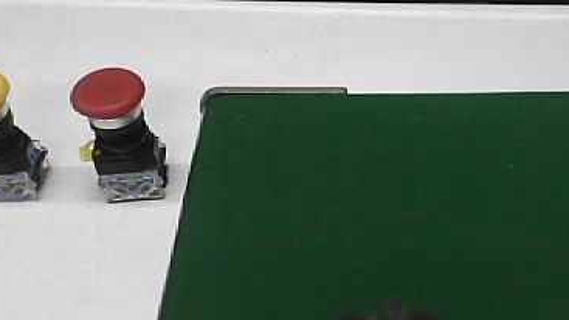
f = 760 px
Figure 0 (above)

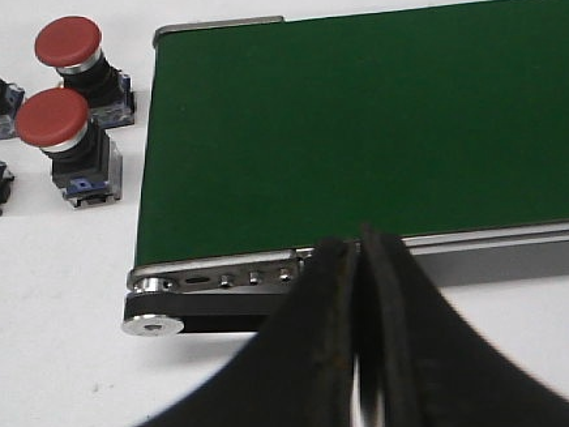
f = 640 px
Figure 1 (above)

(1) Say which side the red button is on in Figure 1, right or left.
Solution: Left
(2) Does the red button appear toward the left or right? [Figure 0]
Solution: Left
